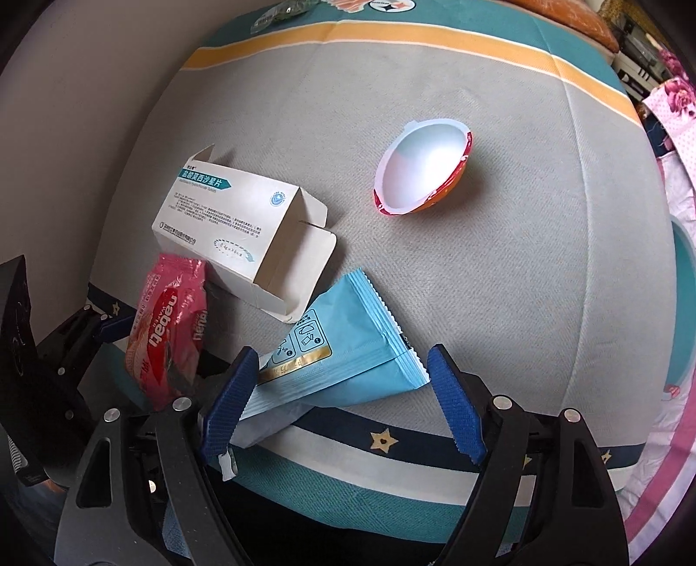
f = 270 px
Q1. The spot at column 319, row 483 is how far from the camera?
A1. Approximately 13.3 cm.

Q2. The spot at column 127, row 180 is how far from the camera?
A2. Approximately 22.8 cm.

Q3. The spot at column 406, row 217 is how far from the camera?
A3. Approximately 14.9 cm.

Q4. The spot at column 551, row 200 is how far from the camera?
A4. Approximately 12.9 cm.

